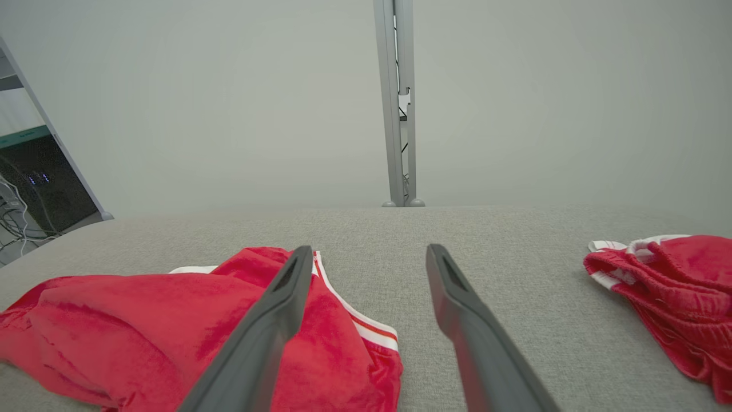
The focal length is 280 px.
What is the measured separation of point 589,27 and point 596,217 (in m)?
0.386

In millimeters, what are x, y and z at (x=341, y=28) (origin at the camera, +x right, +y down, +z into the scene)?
(-48, -395, 554)

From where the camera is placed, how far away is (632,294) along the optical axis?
20.6cm

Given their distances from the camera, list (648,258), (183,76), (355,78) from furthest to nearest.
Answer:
(183,76), (355,78), (648,258)

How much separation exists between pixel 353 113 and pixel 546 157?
437mm

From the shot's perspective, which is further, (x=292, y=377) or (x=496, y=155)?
(x=496, y=155)

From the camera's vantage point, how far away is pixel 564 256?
0.926 feet

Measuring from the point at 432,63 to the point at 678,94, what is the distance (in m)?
0.472

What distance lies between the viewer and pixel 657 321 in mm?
193

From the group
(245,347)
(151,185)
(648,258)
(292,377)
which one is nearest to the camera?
(245,347)

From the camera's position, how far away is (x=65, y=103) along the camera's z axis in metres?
0.742

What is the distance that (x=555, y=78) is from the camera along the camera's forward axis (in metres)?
0.534

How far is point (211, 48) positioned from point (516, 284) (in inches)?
29.41

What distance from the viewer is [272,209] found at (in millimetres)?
803

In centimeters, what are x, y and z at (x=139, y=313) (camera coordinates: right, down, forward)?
(-15.8, 6.0, 19.4)

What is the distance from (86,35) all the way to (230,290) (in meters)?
0.870

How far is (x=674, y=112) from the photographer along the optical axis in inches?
20.48

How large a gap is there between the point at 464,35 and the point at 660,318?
54.5cm

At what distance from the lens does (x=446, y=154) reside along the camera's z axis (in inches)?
25.67

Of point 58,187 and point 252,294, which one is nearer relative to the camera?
point 252,294

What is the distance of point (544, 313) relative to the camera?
0.223 m

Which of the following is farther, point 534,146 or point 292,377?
point 534,146

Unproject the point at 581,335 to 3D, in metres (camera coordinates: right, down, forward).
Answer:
(0.159, 0.080, 0.204)
